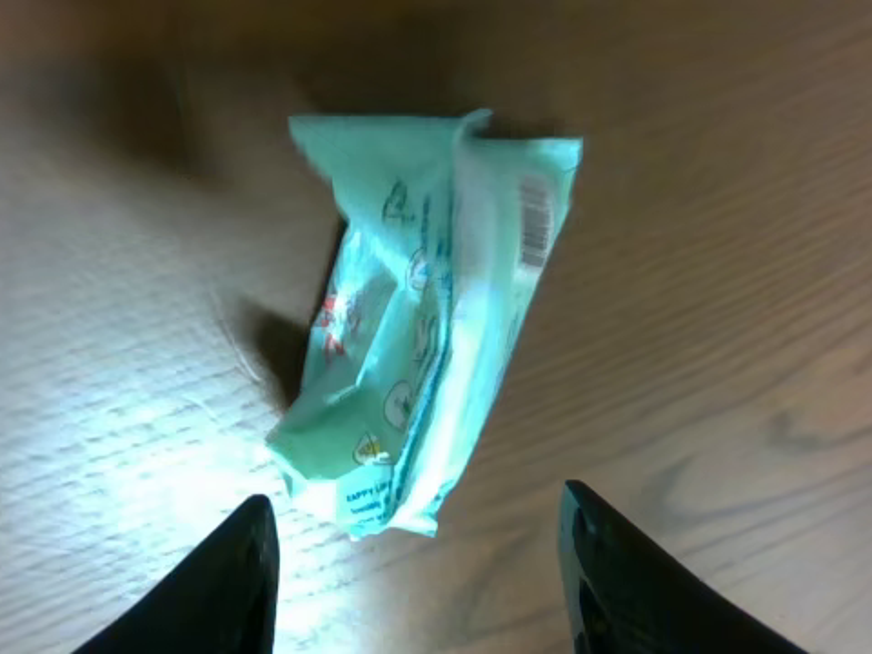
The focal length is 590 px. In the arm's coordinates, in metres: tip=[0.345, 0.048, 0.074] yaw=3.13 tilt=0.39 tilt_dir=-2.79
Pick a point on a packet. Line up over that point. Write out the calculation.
Packet: at (358, 429)
Going straight down, the gripper lands at: (320, 403)
Error right in the image ≈ 0.007 m
Error up in the image ≈ -0.005 m
Image right, in the arm's axes = (cos(yaw), sin(yaw)) = (cos(3.13), sin(3.13)) = (-1.000, 0.012)
Image up, in the arm's axes = (-sin(yaw), cos(yaw)) = (-0.012, -1.000)
Move = error right × image right + error up × image up = 0.007 × (-1.000, 0.012) + (-0.005) × (-0.012, -1.000) = (-0.007, 0.005) m
Target = tip + move = (0.345, 0.048) + (-0.007, 0.005) = (0.338, 0.053) m
Distance to move = √((-0.007)² + 0.005²) = 0.009 m
Lined up before moving (within 0.02 m)? 0.009 < 0.02, so yes
